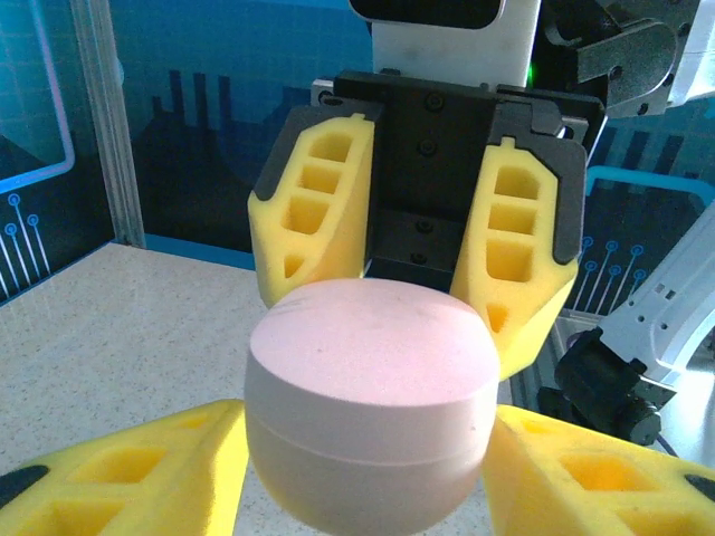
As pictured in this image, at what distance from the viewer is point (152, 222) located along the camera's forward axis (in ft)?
2.75

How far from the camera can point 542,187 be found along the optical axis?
0.11m

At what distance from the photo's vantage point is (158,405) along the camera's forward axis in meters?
0.48

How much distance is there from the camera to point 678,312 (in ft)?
1.15

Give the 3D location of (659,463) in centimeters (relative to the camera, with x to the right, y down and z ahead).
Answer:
(4.5, 2.9, 6.4)

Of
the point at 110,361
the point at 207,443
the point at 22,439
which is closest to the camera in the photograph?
the point at 207,443

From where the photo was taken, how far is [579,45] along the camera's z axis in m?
0.19

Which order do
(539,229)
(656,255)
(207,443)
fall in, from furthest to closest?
(656,255)
(539,229)
(207,443)

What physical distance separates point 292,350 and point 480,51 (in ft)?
0.40

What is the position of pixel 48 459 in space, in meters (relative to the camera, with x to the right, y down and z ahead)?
(-0.045, 0.028, 0.063)

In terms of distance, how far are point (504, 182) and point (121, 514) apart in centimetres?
10.5

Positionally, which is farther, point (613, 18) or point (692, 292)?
point (692, 292)

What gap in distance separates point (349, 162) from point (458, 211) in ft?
0.19

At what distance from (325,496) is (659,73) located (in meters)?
0.24

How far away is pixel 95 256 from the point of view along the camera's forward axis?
2.444 ft

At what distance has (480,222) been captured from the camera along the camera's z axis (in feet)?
0.34

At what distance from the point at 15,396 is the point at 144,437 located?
0.54 metres

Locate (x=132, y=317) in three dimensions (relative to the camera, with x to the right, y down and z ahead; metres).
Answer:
(-0.316, 0.071, 0.607)

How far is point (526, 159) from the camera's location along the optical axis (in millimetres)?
112

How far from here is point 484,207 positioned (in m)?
0.10

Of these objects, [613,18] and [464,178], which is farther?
[613,18]

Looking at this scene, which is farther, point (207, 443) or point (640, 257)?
point (640, 257)

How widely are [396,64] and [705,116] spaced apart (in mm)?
618
